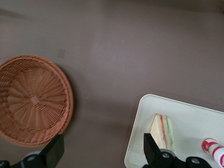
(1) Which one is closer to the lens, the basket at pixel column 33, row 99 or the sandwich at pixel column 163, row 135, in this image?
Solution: Should be the sandwich.
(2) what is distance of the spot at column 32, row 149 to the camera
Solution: It's roughly 488 mm from the lens.
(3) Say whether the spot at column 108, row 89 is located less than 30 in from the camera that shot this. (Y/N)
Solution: Y
